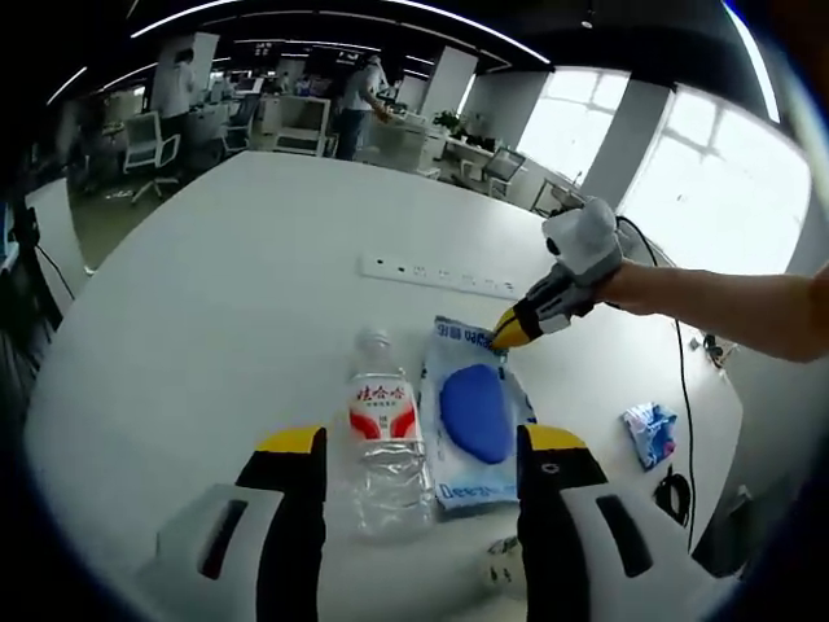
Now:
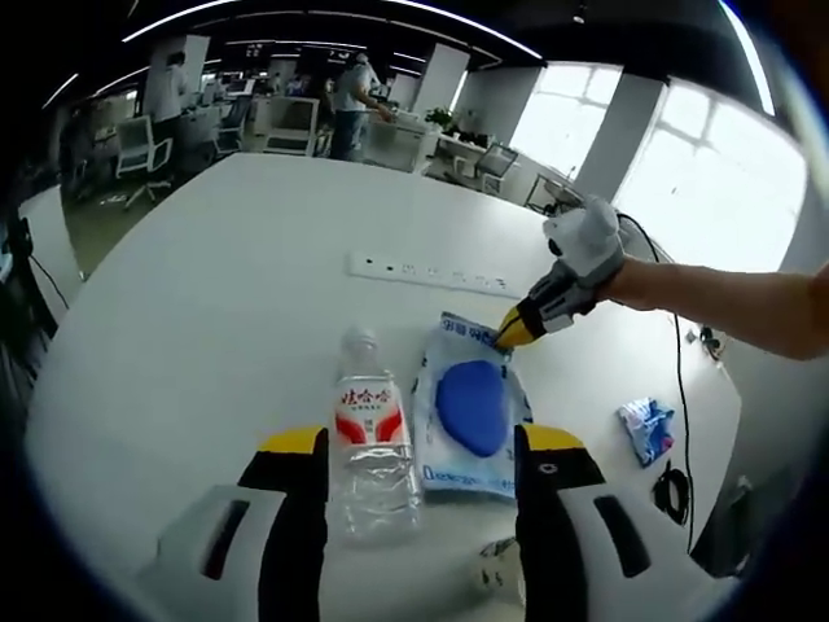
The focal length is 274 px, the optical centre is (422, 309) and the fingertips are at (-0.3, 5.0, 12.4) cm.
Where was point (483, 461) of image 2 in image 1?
[490, 468]
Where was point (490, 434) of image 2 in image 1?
[493, 437]
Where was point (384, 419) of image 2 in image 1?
[398, 415]
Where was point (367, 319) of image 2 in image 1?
[378, 319]
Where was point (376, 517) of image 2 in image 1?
[388, 513]
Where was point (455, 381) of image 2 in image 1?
[457, 387]
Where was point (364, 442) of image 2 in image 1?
[379, 438]
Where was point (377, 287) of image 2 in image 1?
[388, 287]
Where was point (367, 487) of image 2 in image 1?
[381, 483]
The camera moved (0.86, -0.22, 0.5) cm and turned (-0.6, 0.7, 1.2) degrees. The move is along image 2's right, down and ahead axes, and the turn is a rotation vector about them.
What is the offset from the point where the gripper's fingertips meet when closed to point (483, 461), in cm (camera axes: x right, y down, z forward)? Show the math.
Same point in image 1: (490, 468)
Lens distortion: too large to triangulate
Depth ≈ 21.0 cm
Right of the camera ≈ 5.4 cm
Down from the camera ≈ 13.4 cm
From the fingertips = (right, down, depth) - fingertips = (5.4, 13.4, 21.0) - (-0.3, 5.0, 12.4) = (5.7, 8.4, 8.6) cm
If I closed now, would that point be between the fingertips? no
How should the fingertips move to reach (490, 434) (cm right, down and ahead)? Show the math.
Same point in image 1: (493, 437)
Lens distortion: small
Without the rotation = (493, 437) rotated by (0.6, -0.7, -1.2) degrees = (492, 432)
Parallax in x = 492 - 490 = 2 px, too small to triangulate
Depth ≈ 22.8 cm
Right of the camera ≈ 6.3 cm
Down from the camera ≈ 11.6 cm
From the fingertips = (right, down, depth) - fingertips = (6.3, 11.6, 22.8) - (-0.3, 5.0, 12.4) = (6.6, 6.6, 10.4) cm
If I closed now, would that point be between the fingertips? no
